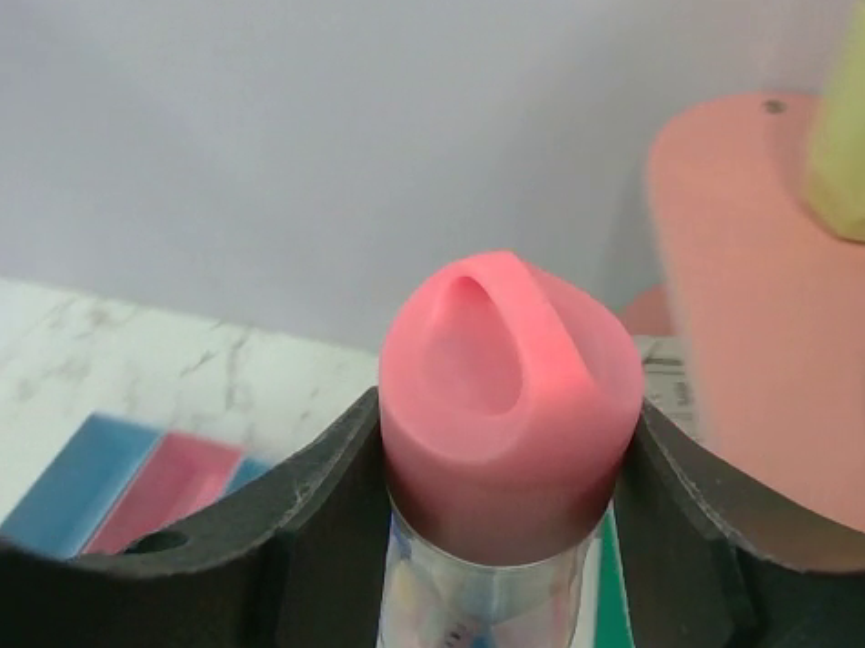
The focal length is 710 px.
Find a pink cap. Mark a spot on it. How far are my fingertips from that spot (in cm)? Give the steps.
Where the fingertips would meet: pixel (504, 406), depth ≈ 14.9 cm
Pink cap: pixel (510, 379), depth ≈ 10.6 cm
Forward = object depth − fingertip depth = 10.6 − 14.9 = -4.3 cm
Right of the fingertips ≈ 0.1 cm
Down from the fingertips ≈ -1.0 cm
Distance = √(forward² + right² + down²) = √((-4.3)² + 0.1² + (-1.0)²) = 4.4 cm
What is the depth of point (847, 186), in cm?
32.7
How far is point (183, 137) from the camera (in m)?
0.589
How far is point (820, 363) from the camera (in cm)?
30.0
